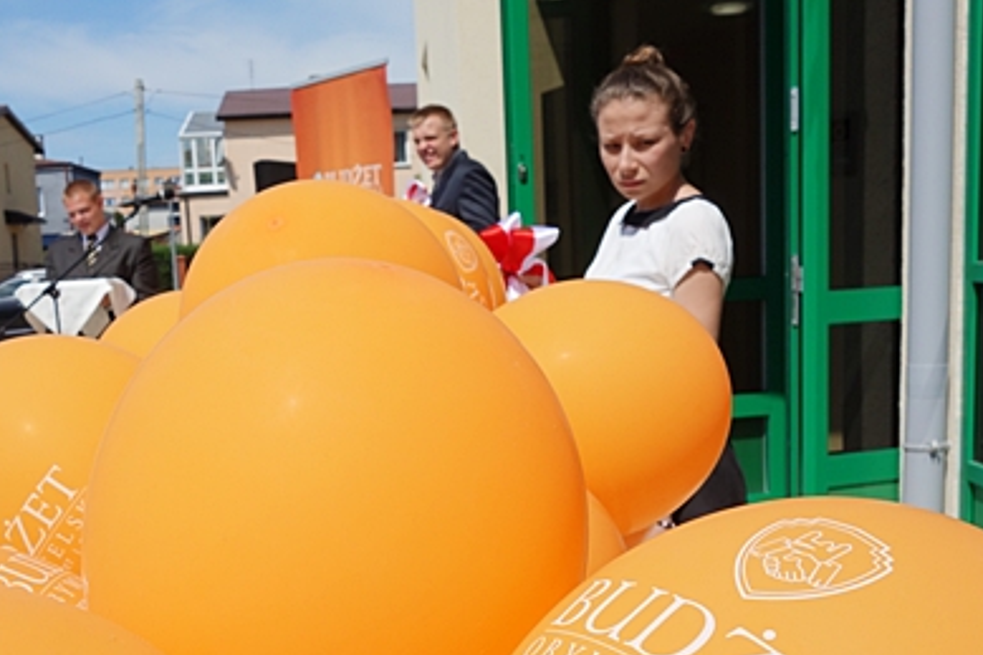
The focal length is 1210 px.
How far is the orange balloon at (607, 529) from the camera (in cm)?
213.3
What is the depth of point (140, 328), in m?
3.24
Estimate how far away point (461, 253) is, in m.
3.19
